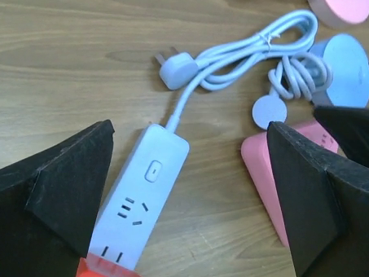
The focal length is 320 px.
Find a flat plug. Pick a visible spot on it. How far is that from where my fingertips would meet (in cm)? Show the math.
Where the fingertips would meet: at (190, 127), depth ≈ 14.9 cm
Flat plug: at (175, 68), depth ≈ 29.6 cm
Forward = object depth − fingertip depth = 29.6 − 14.9 = 14.7 cm
Right of the fingertips ≈ -1.9 cm
Down from the fingertips ≈ -3.8 cm
Distance = √(forward² + right² + down²) = √(14.7² + (-1.9)² + (-3.8)²) = 15.3 cm
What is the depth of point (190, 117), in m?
0.328
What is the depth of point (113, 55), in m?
0.307
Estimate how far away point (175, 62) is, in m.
0.297
